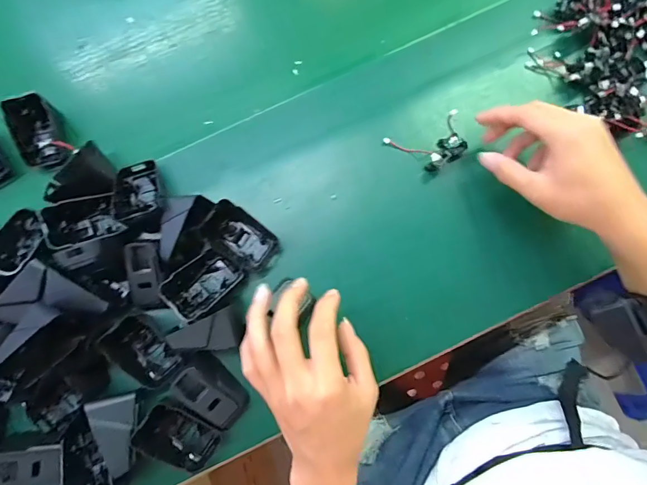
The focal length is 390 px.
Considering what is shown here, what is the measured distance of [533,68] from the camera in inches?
16.14

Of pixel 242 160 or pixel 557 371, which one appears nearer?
pixel 242 160

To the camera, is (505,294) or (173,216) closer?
(173,216)

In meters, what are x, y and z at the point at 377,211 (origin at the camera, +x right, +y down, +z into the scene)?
(0.058, -0.034, 0.414)

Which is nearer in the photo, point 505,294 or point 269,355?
point 269,355

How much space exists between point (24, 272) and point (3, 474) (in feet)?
0.565

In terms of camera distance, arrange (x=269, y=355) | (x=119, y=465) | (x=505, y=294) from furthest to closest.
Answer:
(x=505, y=294)
(x=119, y=465)
(x=269, y=355)

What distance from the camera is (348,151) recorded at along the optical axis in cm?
40.8

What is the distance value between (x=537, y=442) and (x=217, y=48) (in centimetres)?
54.5

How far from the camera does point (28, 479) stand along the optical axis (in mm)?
333

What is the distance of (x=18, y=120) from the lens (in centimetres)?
38.5

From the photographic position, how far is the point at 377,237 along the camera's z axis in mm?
417

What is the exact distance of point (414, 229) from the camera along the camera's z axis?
41.1 centimetres

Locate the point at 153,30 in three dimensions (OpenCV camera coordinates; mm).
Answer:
(-194, -241, 441)

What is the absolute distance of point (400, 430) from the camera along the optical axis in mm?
466

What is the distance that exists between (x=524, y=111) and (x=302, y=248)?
0.784ft

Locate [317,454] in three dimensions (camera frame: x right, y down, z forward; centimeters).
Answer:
(-0.4, 16.0, 29.2)

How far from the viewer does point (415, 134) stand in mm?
400

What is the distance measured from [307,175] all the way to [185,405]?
0.243 metres

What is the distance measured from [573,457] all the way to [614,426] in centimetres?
12.1

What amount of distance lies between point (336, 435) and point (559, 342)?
329 mm

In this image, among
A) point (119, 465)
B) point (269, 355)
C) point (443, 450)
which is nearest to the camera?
point (269, 355)

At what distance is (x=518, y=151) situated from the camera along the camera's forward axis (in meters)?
0.362
